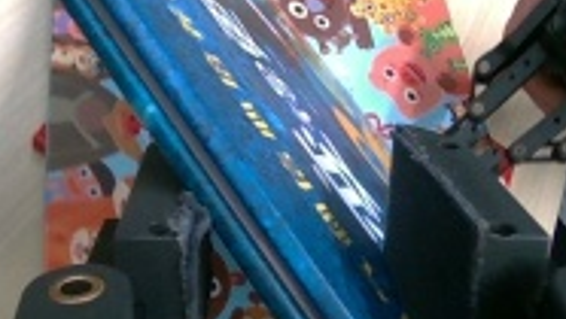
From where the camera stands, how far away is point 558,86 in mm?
348

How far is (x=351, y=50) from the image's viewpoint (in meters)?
0.391

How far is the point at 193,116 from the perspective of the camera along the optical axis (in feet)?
0.275

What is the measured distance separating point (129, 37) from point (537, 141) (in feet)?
0.933

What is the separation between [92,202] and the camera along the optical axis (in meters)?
0.280

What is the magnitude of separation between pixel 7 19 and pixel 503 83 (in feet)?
0.858

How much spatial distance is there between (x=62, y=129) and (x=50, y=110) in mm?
11

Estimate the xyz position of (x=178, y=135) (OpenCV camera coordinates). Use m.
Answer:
(-0.014, -0.003, 0.084)

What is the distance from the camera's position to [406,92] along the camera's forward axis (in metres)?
0.393

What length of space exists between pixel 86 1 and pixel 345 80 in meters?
0.297

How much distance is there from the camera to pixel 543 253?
0.075 m

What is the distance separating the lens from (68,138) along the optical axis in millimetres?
289

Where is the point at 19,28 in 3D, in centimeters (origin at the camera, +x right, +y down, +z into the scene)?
(-14.1, -7.0, 34.2)

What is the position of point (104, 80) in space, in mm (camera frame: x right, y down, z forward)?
(-86, -38, 311)

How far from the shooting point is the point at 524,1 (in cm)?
35.7

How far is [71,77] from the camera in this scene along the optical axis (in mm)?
304

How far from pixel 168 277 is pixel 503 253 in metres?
0.038

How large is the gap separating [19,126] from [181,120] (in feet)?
0.862

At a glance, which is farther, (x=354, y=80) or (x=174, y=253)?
(x=354, y=80)
